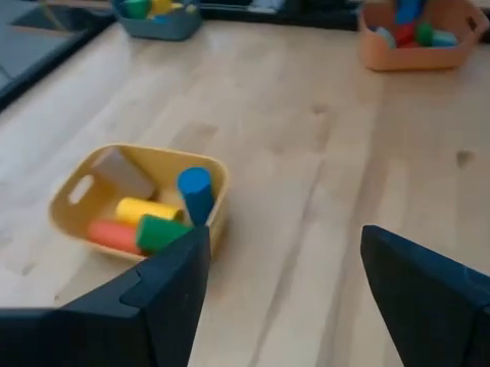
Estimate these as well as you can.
- If you guide a person facing the camera toward the yellow cylinder at [133, 208] by clock directions, with 12 straight ahead, is it closer to 9 o'clock or 3 o'clock?
A: 9 o'clock
B: 3 o'clock
- B
- Pulling the yellow cylinder at [133, 208] toward the side edge of the photo it's closest to: left or right?
A: left
B: right
- A
